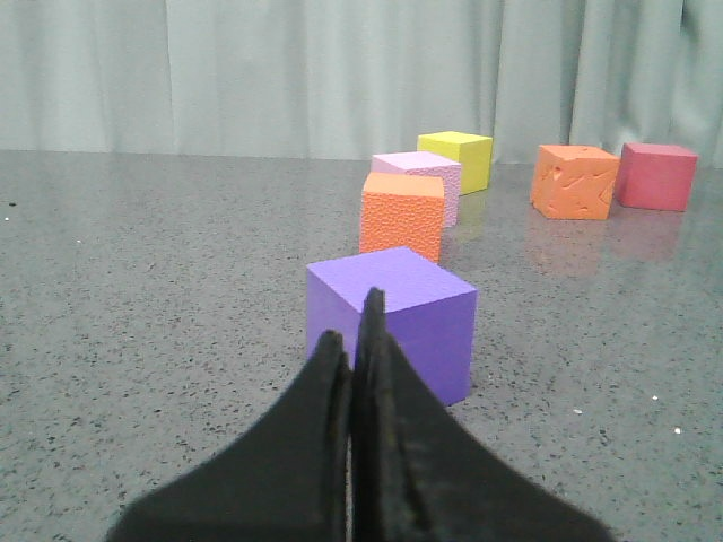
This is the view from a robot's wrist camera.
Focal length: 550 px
[request] I need to know if point (292, 495) is closer than 40 millimeters to the camera.
[reply] Nope
[request] Which is further into the scene, point (118, 375) or point (598, 288)?
[reply] point (598, 288)
[request] Find the distance between point (487, 150) and the camera. I need it in millimetres.
[reply] 626
[request] Give me the range from the camera to point (63, 295). I need it in millimetres.
[reply] 360
[request] Point (525, 465) — depth in millimetres?
[reply] 231
[request] I want to know how far point (598, 288) is from point (287, 58). I need it in millimetres.
[reply] 505
[request] how far is it point (525, 465) to point (292, 495)
I need it in millimetres.
[reply] 198
